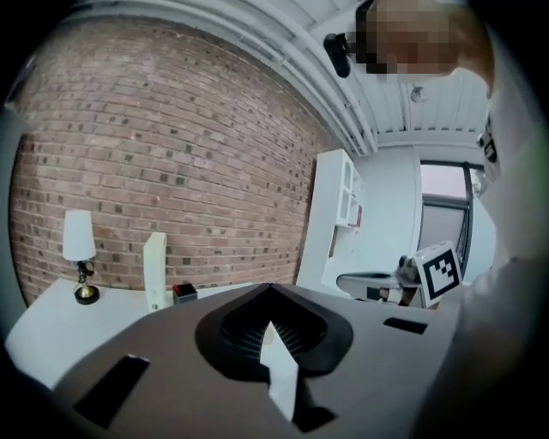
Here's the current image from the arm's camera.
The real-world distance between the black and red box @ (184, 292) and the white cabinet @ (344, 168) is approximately 137.9 cm.
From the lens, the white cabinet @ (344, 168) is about 100.4 cm away.
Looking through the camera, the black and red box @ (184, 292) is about 45.8 cm away.
